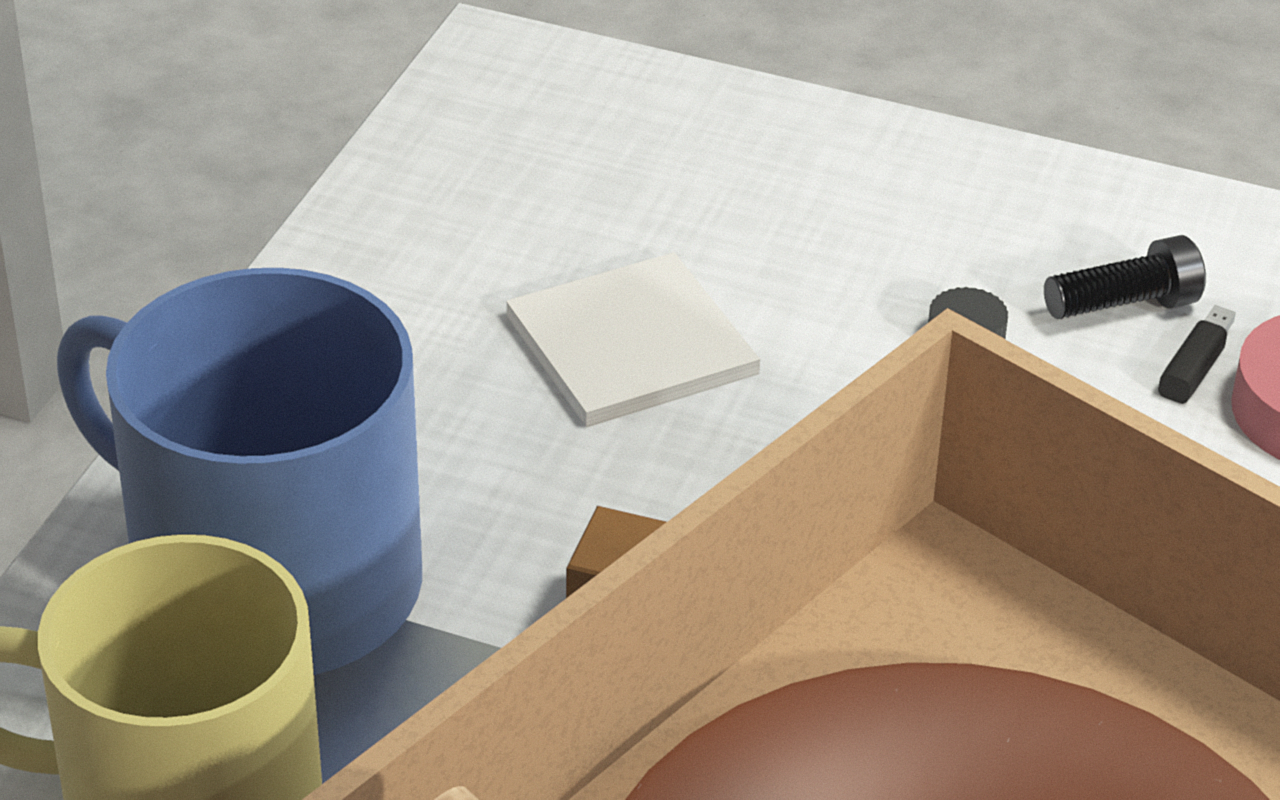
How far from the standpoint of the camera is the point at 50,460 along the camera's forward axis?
2.083m

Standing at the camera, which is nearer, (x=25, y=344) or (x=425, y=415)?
(x=425, y=415)

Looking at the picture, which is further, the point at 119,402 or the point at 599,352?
the point at 599,352

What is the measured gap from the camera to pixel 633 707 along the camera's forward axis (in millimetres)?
852

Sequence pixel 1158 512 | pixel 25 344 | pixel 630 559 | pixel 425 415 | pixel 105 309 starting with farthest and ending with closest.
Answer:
pixel 105 309, pixel 25 344, pixel 425 415, pixel 1158 512, pixel 630 559

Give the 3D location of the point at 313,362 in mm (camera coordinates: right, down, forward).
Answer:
(-103, -12, 913)

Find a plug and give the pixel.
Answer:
[1196, 356]

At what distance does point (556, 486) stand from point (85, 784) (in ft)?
0.712

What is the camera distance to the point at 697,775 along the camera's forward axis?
2.745ft

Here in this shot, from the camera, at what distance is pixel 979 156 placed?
3.601ft

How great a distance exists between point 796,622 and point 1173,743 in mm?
125

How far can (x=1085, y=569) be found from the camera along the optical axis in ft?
2.993

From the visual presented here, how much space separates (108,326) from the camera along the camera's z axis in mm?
888

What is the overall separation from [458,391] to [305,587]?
0.479 ft

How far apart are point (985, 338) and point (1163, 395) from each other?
12.0cm

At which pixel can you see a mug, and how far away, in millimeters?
(266, 399), 925 millimeters

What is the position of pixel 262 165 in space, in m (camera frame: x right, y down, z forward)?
(-0.306, -0.190, 2.357)

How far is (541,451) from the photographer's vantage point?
0.967 metres

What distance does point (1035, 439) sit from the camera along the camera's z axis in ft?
2.948
